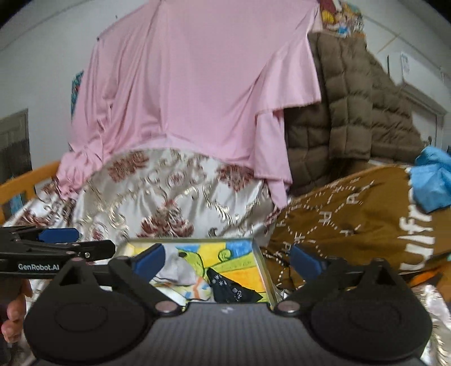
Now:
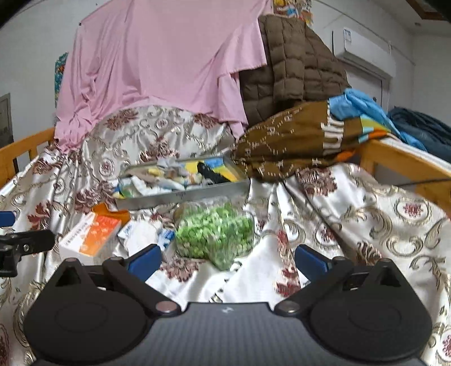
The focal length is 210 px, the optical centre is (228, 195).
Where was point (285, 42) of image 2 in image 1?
[346, 71]
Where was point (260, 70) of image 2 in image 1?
[311, 107]
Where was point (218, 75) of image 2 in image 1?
[256, 111]
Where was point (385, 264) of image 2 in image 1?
on the gripper
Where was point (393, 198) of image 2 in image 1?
out of view
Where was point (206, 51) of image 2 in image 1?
[243, 76]
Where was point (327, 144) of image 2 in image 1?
[408, 265]
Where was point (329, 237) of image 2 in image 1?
out of view
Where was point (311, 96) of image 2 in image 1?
[377, 151]
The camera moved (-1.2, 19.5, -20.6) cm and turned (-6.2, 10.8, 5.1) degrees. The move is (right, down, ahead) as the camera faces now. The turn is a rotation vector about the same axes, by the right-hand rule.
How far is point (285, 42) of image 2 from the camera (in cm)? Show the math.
Match in image 1: (346, 71)
Lens distortion: too large to triangulate
Depth by eye: about 70.7 cm
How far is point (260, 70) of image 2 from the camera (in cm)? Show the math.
Match in image 1: (311, 107)
Lens distortion: too large to triangulate
Depth by eye: about 83.7 cm
